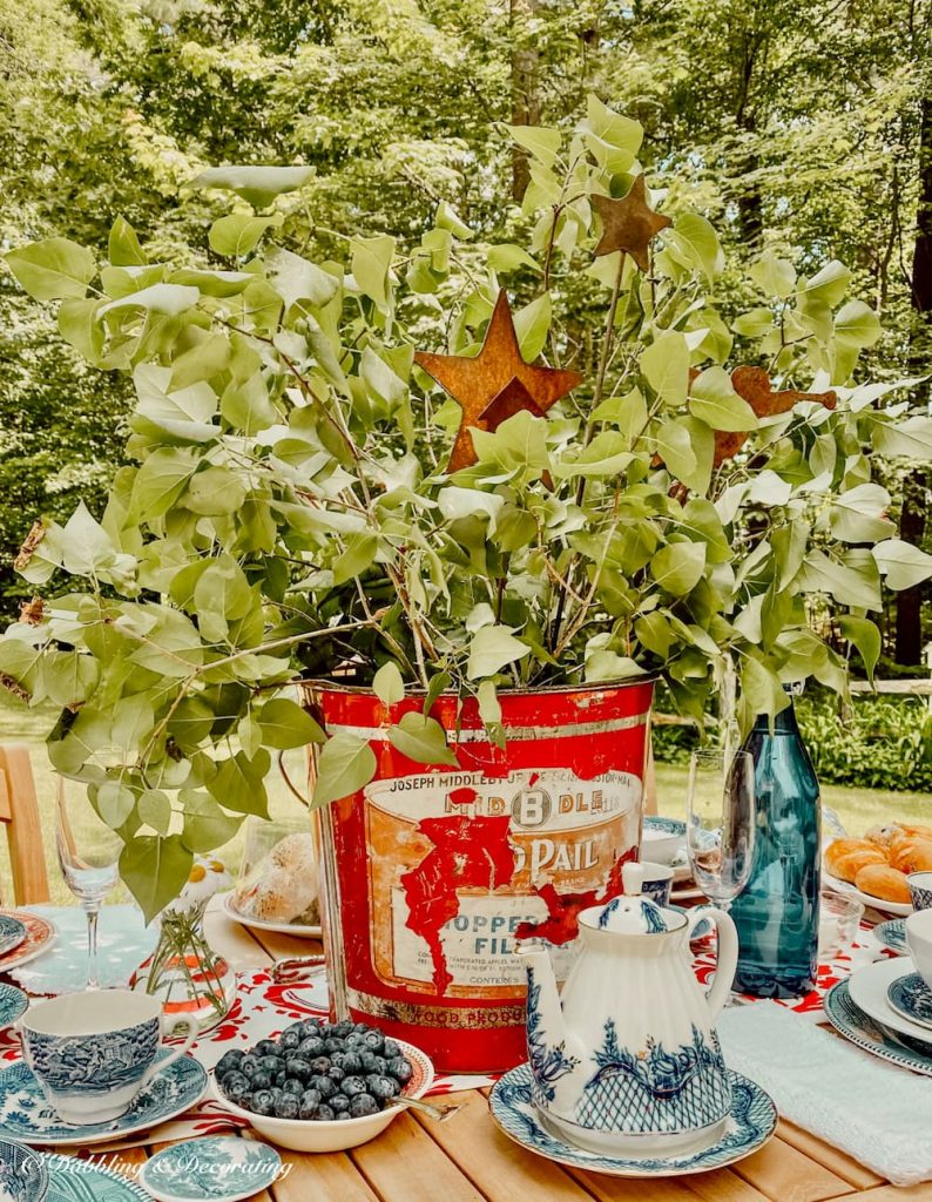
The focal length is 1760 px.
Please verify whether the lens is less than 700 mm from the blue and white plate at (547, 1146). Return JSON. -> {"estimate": false}
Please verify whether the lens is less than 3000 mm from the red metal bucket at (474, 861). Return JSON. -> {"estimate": true}
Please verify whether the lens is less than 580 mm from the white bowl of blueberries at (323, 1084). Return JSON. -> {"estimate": false}
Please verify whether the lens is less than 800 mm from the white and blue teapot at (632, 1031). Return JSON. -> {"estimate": false}
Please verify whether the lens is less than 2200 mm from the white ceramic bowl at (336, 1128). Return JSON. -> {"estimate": true}
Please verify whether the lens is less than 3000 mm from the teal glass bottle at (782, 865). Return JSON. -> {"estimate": true}
